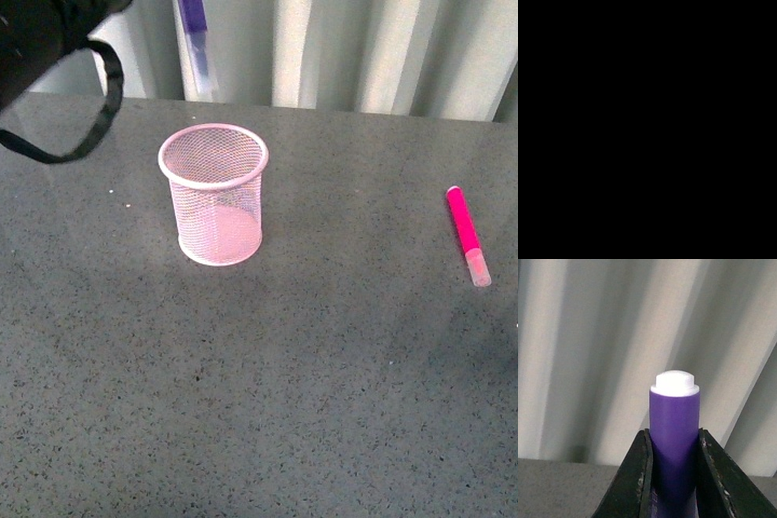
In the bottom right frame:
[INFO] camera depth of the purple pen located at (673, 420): 0.088 meters
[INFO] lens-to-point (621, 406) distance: 0.429 meters
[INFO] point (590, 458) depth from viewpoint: 0.484 meters
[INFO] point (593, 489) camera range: 0.419 meters
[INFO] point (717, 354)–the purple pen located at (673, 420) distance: 0.362 meters
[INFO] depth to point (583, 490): 0.413 meters
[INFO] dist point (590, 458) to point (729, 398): 0.227 meters
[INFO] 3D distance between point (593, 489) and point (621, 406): 0.117 meters
